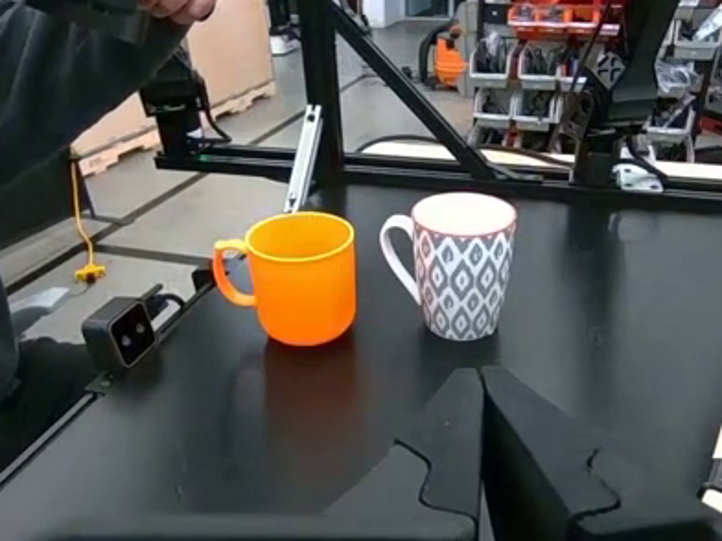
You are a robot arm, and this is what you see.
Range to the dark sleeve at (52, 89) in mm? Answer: 539 millimeters
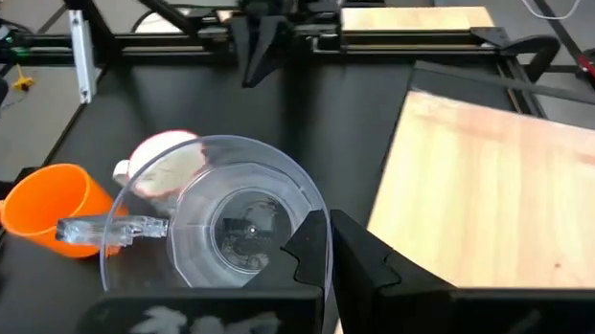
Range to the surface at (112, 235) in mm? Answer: 128 millimeters
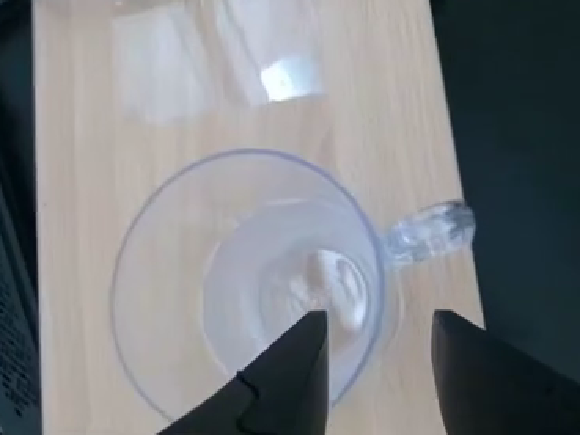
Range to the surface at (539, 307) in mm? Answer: 301 millimeters
